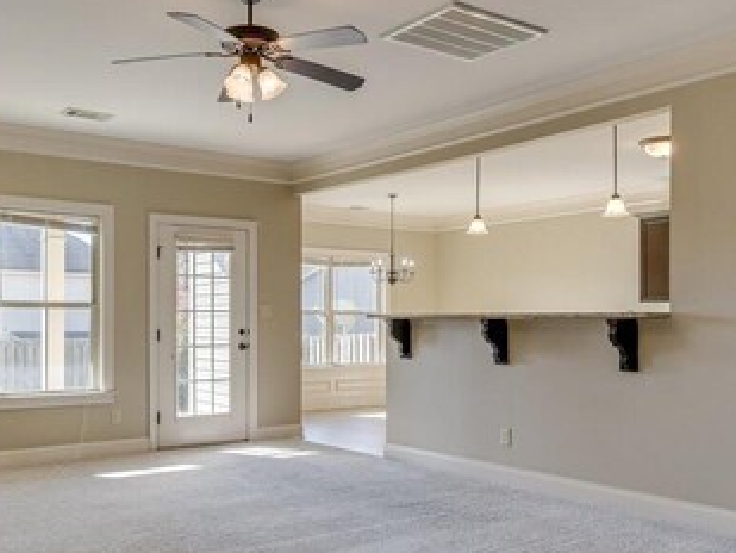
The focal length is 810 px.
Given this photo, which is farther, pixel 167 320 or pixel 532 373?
pixel 167 320

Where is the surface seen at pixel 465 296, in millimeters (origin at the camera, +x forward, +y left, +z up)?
(11296, -1341, -288)

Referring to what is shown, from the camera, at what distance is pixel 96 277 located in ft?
22.0

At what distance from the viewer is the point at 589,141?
6.75m

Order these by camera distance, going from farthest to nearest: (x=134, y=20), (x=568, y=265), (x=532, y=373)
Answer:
(x=568, y=265) > (x=532, y=373) > (x=134, y=20)

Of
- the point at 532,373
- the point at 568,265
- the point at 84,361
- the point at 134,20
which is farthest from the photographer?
the point at 568,265

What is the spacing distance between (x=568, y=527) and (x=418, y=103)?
296 cm

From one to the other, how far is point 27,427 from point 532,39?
473cm

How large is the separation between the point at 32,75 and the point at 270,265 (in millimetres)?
3145

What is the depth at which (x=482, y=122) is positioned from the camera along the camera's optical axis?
19.1 feet

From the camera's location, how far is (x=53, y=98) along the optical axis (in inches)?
218

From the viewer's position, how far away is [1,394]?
245 inches

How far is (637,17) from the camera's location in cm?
412

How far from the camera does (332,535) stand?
4243mm

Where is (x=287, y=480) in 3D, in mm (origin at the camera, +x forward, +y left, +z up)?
(5663, 572, -1432)

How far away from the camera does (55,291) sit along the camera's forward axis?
6.54 meters

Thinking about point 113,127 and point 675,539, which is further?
point 113,127

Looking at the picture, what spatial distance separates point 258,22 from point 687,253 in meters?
2.63

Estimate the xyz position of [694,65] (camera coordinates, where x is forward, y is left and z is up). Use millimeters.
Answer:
(4527, -1776, 1146)

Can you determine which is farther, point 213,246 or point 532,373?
point 213,246

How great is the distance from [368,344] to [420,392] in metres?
4.65

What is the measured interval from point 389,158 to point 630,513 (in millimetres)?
3349

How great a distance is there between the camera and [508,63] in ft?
15.8
